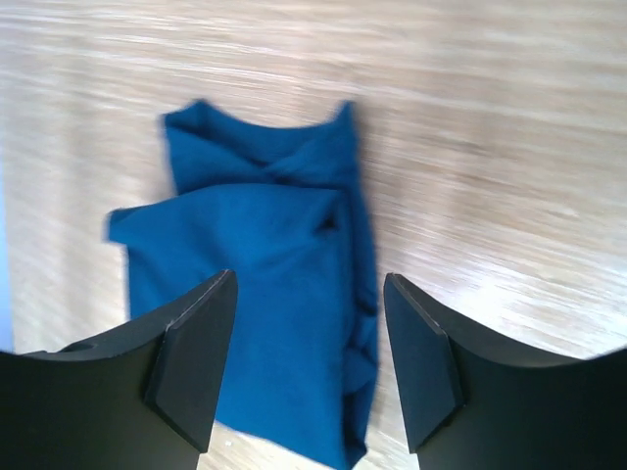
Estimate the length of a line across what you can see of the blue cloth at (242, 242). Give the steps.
Real size: about 23.2 cm
Edge pixels: (242, 121), (242, 431)
Size in the image = 431 - 121 = 310 px
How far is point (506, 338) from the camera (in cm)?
8.3
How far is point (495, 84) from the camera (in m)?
0.198
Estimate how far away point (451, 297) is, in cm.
23.1
